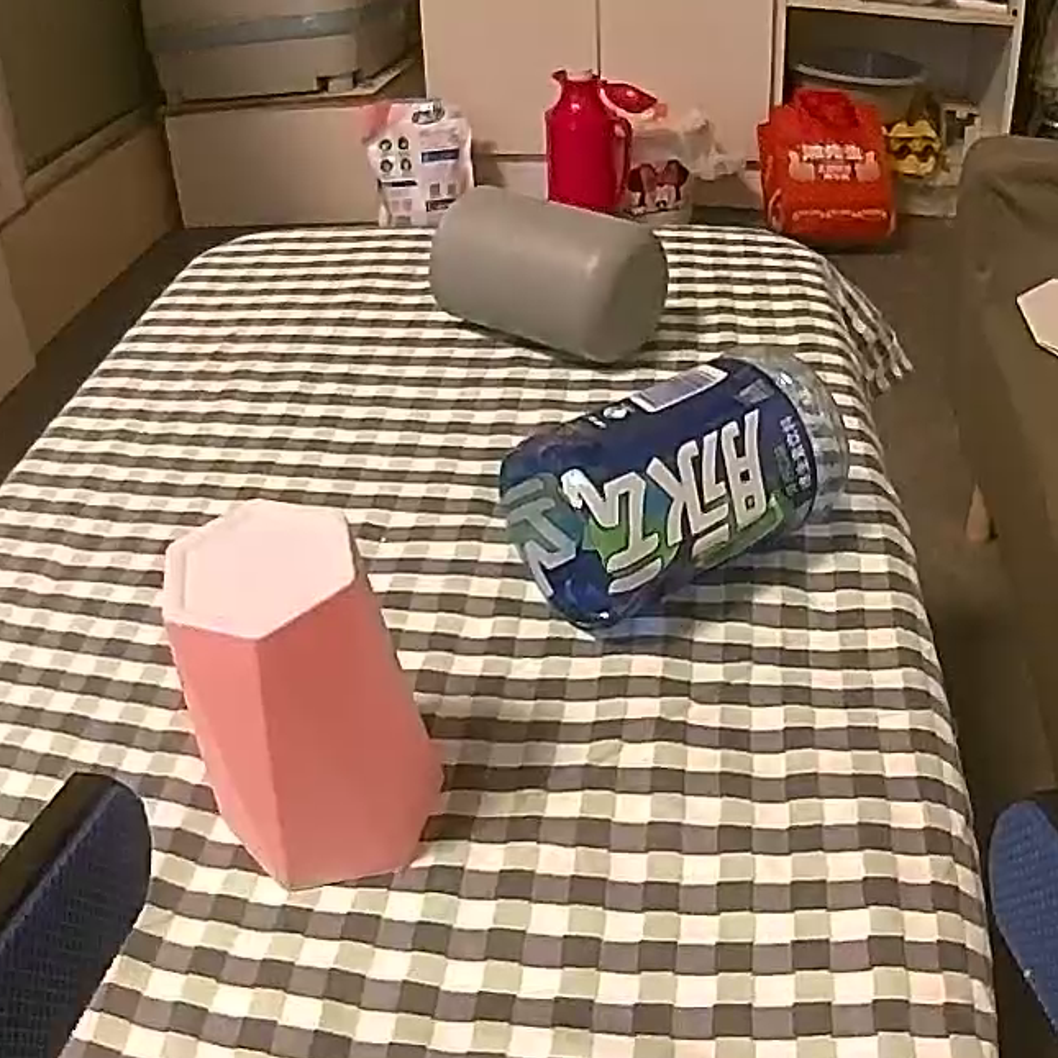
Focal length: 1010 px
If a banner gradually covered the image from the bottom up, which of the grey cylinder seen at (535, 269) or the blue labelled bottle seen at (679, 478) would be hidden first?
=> The blue labelled bottle
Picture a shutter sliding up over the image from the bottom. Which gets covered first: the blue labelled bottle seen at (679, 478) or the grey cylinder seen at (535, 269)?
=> The blue labelled bottle
